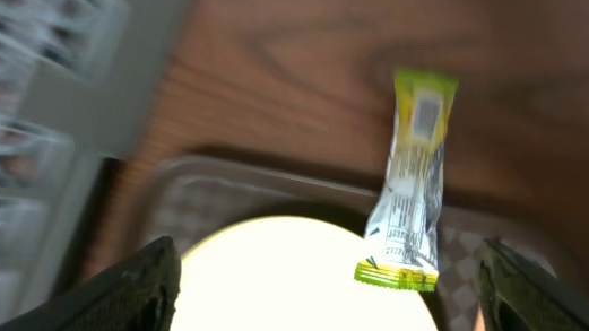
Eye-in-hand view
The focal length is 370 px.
please estimate depth for the wrapper @ column 400, row 233
I need it in cm. Format: JSON
=> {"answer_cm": 20.8}
Should you shift left or right to be lined up with the wrapper @ column 400, row 233? Format: JSON
=> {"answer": "right"}
